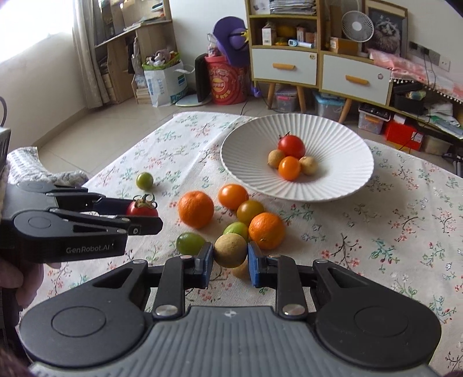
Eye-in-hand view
**Question:** After a horizontal flip of the picture, would the red tomato at (291, 146) sit further to the right or left than the small orange fruit at (195, 206)?
[A] right
[B] left
**Answer:** [B] left

**Question:** Does a rightward nudge carry the flowered cloth at (398, 232) away from the centre or toward the centre of the image?
[A] toward the centre
[B] away from the centre
**Answer:** [B] away from the centre

**Question:** To protect a centred gripper from the white ribbed plate at (344, 159), on which side should a bumper pad go, right or left?
[A] right
[B] left
**Answer:** [A] right

**Question:** Suppose the red tomato at (291, 146) gets packed so it sits right over the small orange fruit at (195, 206). In the photo, does the red tomato at (291, 146) move left or right?
[A] right
[B] left
**Answer:** [B] left

